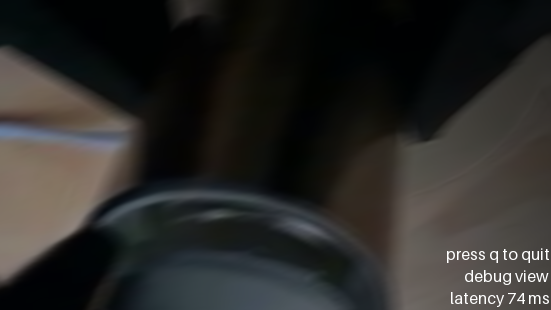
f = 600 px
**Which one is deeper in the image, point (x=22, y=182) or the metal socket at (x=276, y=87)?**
point (x=22, y=182)

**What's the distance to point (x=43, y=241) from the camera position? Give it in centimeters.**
approximately 22.8 cm

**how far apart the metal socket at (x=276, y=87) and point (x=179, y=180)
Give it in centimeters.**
approximately 1.8 cm

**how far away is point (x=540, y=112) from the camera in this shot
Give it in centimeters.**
approximately 13.3 cm

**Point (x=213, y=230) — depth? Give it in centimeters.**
approximately 6.4 cm

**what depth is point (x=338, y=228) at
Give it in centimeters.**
approximately 6.4 cm

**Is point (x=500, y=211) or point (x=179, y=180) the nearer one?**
point (x=179, y=180)

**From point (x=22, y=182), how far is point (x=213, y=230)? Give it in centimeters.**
approximately 15.9 cm

